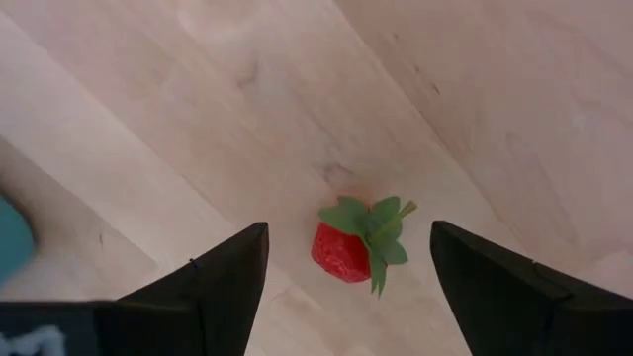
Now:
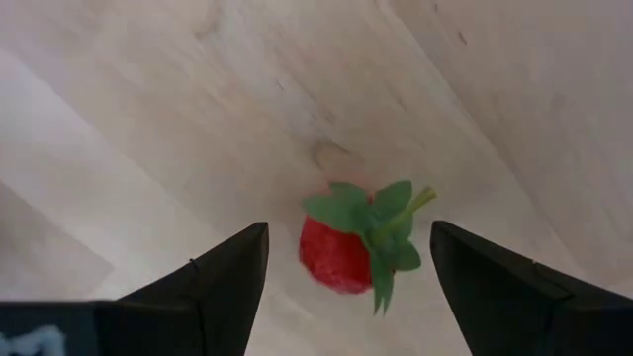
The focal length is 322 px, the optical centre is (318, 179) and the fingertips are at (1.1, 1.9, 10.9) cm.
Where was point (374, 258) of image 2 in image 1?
[371, 254]
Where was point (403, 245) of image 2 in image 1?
[393, 244]
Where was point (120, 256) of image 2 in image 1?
[161, 253]
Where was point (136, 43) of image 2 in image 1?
[192, 89]
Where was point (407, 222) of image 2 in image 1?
[397, 226]
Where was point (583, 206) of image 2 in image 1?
[533, 213]
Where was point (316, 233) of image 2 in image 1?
[327, 235]
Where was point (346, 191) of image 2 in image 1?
[351, 204]
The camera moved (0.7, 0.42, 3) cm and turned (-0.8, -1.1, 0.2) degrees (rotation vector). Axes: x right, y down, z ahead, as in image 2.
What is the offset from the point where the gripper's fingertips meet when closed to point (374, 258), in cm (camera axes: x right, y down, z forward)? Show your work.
Match in image 1: (371, 254)
Lens distortion: small
With the camera's turn undone = (371, 254) rotated by (0.8, 1.1, -0.2) degrees = (377, 249)
Parallax in y = 249 - 258 = -9 px, too small to triangulate
Estimated depth ≈ 9.1 cm
Right of the camera = (x - centre x) × depth / focal length = (374 - 318) × 9.1 / 322 = 1.6 cm
Down from the camera = (y - centre y) × depth / focal length = (258 - 179) × 9.1 / 322 = 2.2 cm
Offset = (right, down, depth) - fingertips = (1.6, 2.2, 9.1) - (1.1, 1.9, 10.9) = (0.5, 0.3, -1.8) cm
Between the fingers? yes
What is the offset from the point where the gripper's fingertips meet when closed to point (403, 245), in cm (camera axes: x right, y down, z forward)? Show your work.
Match in image 1: (393, 244)
Lens distortion: small
With the camera's turn undone = (393, 244) rotated by (0.8, 1.1, -0.2) degrees = (400, 239)
Parallax in y = 239 - 245 = -6 px, too small to triangulate
Estimated depth ≈ 9.5 cm
Right of the camera = (x - centre x) × depth / focal length = (403 - 318) × 9.5 / 322 = 2.5 cm
Down from the camera = (y - centre y) × depth / focal length = (245 - 179) × 9.5 / 322 = 1.9 cm
Offset = (right, down, depth) - fingertips = (2.5, 1.9, 9.5) - (1.1, 1.9, 10.9) = (1.4, 0.0, -1.4) cm
Between the fingers? yes
